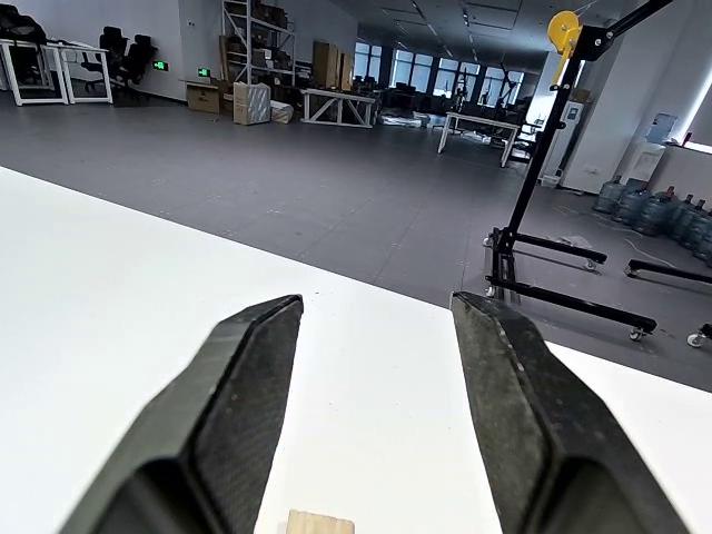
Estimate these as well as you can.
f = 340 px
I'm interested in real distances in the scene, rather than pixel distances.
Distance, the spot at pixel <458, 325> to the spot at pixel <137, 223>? ~0.457 m
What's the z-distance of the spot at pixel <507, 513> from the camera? ~0.065 m
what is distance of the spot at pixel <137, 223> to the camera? ~0.421 m
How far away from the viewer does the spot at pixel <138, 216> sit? ~0.435 m
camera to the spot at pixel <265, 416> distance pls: ~0.074 m
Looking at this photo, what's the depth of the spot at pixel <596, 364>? ~0.322 m
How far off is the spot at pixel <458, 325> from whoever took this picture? ~0.095 m
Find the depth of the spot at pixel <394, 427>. ~0.236 m
